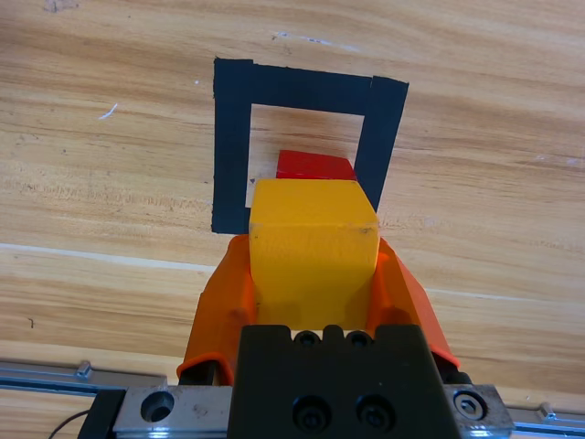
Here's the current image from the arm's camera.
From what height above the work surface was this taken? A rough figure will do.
20 cm

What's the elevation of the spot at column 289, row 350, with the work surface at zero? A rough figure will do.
15 cm

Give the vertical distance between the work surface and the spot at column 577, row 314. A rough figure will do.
0 cm

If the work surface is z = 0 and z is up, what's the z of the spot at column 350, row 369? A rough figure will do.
15 cm

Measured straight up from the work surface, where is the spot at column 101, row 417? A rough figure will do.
16 cm

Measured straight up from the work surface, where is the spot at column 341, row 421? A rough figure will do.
16 cm

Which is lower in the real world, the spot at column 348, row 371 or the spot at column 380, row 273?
the spot at column 380, row 273

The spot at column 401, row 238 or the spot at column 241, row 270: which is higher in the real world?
the spot at column 241, row 270

